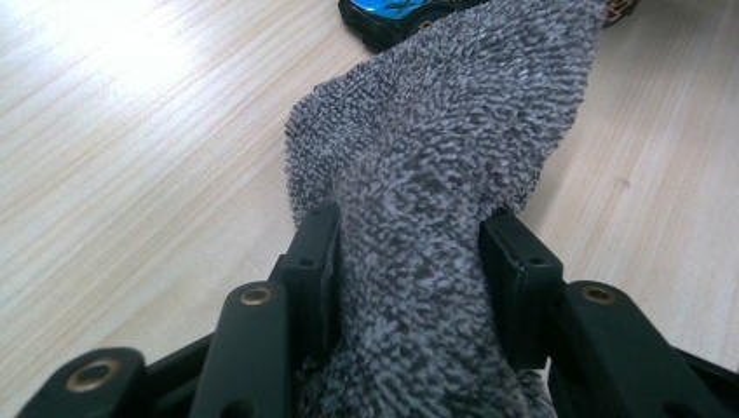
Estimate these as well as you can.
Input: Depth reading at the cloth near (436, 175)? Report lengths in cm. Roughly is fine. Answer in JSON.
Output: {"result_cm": 8}
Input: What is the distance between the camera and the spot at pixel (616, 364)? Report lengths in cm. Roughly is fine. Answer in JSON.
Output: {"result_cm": 5}
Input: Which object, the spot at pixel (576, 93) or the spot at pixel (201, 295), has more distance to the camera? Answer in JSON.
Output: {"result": "spot at pixel (201, 295)"}
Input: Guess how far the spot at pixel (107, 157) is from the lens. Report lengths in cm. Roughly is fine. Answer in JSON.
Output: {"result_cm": 14}
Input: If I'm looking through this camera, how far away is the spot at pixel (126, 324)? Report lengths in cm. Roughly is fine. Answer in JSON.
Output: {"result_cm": 12}
